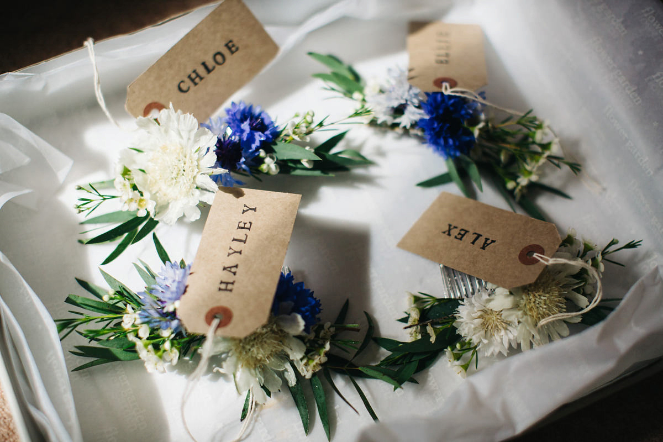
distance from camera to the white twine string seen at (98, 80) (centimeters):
30.3
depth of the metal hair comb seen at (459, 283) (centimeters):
28.4
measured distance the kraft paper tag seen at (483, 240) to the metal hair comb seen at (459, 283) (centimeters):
2.8
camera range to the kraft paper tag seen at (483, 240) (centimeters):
27.4
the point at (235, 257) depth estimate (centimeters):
23.6
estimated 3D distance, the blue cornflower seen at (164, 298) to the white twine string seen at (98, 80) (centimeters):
14.4
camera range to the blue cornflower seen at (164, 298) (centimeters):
24.1
